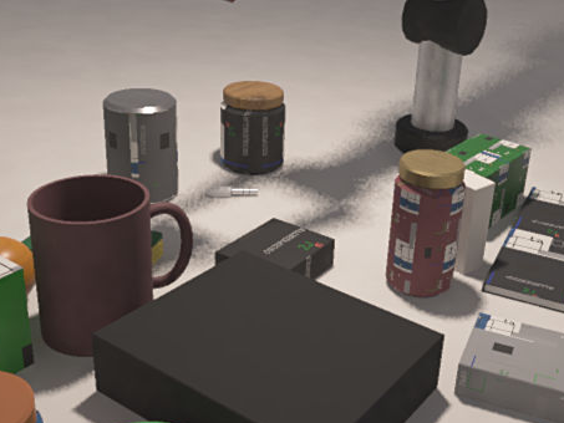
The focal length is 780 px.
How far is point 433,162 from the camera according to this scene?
66.6 centimetres

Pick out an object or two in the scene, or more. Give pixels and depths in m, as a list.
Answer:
- jar (252,127): 0.901 m

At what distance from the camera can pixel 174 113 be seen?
832 millimetres

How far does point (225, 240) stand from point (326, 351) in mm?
266

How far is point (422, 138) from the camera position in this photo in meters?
0.98

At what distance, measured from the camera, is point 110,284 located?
0.60 meters

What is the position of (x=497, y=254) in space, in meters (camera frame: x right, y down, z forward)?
(0.213, 0.043, 0.757)

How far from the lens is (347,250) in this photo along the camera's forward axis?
776 mm

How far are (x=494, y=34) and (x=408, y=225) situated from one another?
3.736ft

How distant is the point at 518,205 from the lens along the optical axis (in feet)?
2.88

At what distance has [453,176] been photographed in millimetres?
647

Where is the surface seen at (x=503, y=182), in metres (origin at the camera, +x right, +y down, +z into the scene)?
(0.238, -0.031, 0.818)

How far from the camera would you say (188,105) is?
3.783ft
